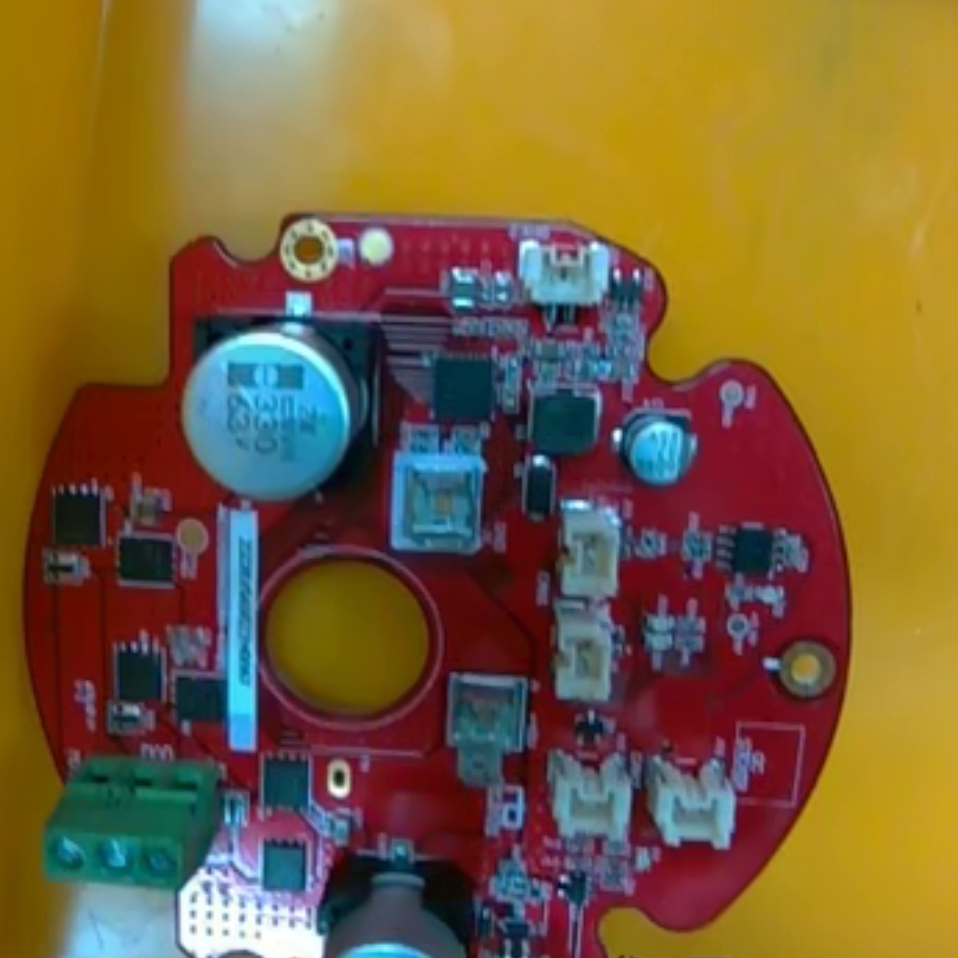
The round red circuit board @ <442, 623> measures 90 mm across.
The z-distance from the camera to the round red circuit board @ <442, 623> is 120 mm.
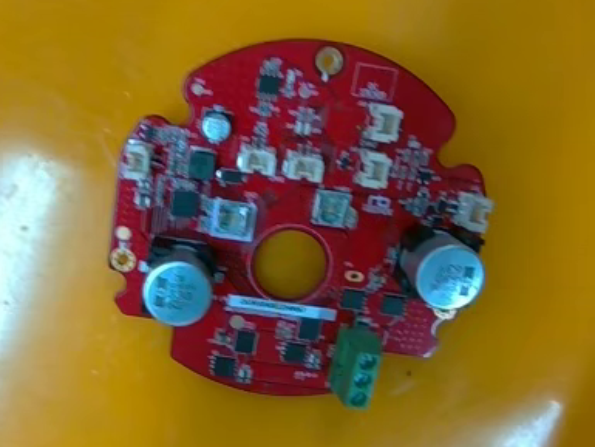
The z-distance from the camera to the round red circuit board @ <297, 225> is 150 mm.
